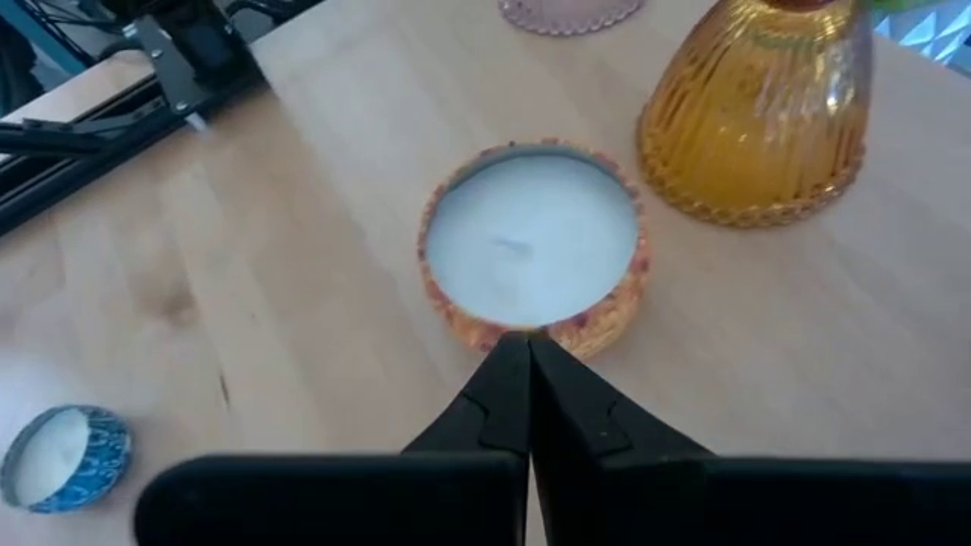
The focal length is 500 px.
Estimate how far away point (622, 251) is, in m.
0.122
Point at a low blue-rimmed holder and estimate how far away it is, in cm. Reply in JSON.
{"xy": [69, 455], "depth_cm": 29.1}
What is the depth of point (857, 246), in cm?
14.2
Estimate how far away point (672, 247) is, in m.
0.154
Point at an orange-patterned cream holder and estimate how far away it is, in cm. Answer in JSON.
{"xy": [534, 252], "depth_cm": 12.7}
